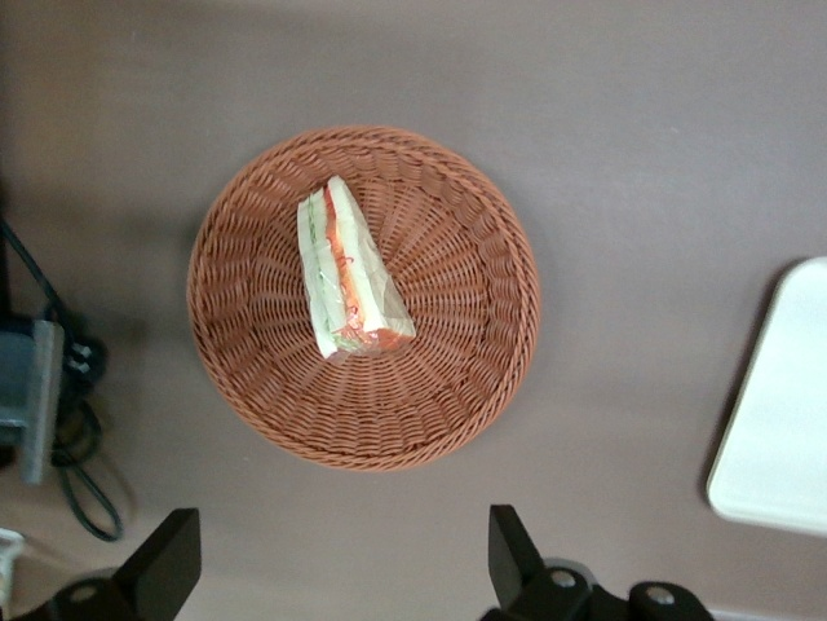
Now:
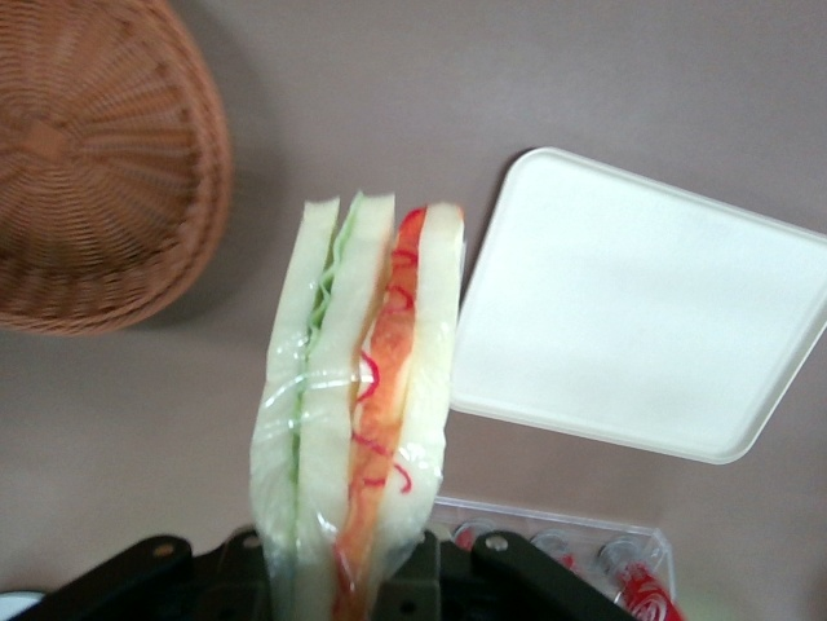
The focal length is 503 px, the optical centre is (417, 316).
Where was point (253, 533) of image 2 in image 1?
on the gripper
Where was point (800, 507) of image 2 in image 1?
out of view
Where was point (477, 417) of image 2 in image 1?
[750, 526]
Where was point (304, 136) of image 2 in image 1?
[582, 272]
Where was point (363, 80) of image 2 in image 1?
[638, 218]
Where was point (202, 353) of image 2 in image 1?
[477, 476]
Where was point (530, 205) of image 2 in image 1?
[804, 312]
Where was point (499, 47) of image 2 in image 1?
[768, 173]
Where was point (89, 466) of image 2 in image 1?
[365, 587]
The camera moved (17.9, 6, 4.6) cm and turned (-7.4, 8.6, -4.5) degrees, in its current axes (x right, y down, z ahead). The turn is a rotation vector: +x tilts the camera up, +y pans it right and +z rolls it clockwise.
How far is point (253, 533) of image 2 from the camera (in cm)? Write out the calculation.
In image 1: it moves with the camera, so can't triangulate
Depth by eye ≈ 12.2 cm
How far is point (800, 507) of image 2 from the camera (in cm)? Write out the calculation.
In image 1: out of view, so can't triangulate
Depth by eye ≈ 61.1 cm
